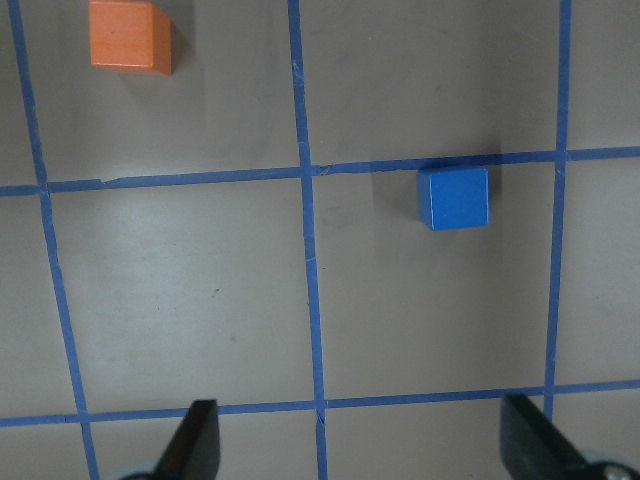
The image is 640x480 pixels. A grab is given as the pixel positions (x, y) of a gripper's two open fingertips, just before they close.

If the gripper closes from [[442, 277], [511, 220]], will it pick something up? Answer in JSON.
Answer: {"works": false, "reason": "misses"}

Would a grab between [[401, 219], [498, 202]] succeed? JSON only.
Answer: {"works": true}

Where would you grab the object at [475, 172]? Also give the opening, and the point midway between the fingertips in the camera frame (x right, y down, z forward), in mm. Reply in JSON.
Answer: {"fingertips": [[405, 202], [491, 190]], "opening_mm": 77, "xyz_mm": [113, -39, 416]}

